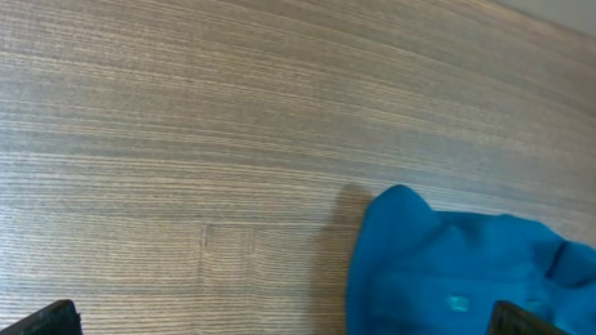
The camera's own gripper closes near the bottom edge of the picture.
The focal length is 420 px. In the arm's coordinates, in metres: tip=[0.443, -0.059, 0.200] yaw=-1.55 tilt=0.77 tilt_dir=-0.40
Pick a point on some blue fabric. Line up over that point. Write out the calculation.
Blue fabric: pixel (443, 263)
Spot straight below the gripper: (170, 288)
Offset right in the image ≈ 0.195 m
Offset up in the image ≈ 0.020 m
Image right, in the arm's axes = (cos(yaw), sin(yaw)) = (cos(-1.55), sin(-1.55)) = (0.021, -1.000)
Image up, in the arm's axes = (-sin(yaw), cos(yaw)) = (1.000, 0.021)
Move = offset right × image right + offset up × image up = 0.195 × (0.021, -1.000) + 0.020 × (1.000, 0.021) = (0.024, -0.195) m
Target = tip + move = (0.443, -0.059) + (0.024, -0.195) = (0.467, -0.254) m
Distance to move = √(0.024² + (-0.195)²) = 0.196 m
Lined up already (within 0.02 m)? 0.196 ≥ 0.02, so no
